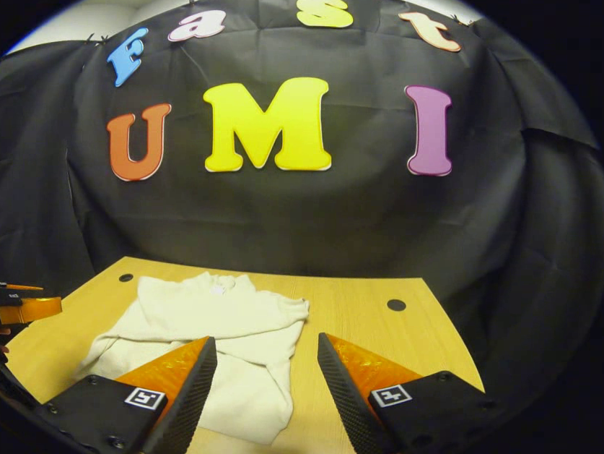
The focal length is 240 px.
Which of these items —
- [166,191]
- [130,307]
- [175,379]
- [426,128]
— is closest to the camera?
[175,379]

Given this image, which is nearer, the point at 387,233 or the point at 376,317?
the point at 376,317

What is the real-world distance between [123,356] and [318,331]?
433 mm

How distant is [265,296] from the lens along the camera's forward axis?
0.551 meters

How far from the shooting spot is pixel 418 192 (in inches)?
23.87

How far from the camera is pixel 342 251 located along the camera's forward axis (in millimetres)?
684

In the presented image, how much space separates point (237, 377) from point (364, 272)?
0.516 meters

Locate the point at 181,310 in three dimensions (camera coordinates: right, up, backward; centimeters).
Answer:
(-28.3, -22.7, -46.6)

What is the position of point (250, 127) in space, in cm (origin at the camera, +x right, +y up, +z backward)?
(-13.3, 31.6, -58.2)

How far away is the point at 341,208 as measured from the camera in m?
0.639

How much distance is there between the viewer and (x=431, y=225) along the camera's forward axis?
0.635m

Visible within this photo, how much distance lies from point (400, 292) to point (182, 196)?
2.460 feet

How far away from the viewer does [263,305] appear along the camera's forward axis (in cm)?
51.5

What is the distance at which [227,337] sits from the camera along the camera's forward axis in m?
0.401

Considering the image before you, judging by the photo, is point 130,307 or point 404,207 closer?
point 130,307

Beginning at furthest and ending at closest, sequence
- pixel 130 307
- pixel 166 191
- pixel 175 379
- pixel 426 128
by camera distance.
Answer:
pixel 166 191 > pixel 426 128 > pixel 130 307 > pixel 175 379

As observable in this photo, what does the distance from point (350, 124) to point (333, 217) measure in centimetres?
29.7

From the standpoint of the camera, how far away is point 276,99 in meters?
0.551

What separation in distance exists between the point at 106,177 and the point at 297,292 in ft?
2.837

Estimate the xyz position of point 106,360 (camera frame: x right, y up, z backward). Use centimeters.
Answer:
(-37.9, -30.6, -25.9)

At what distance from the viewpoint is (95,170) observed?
0.636 m

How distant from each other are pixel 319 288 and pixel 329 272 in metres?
0.085

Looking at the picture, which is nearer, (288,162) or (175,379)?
(175,379)
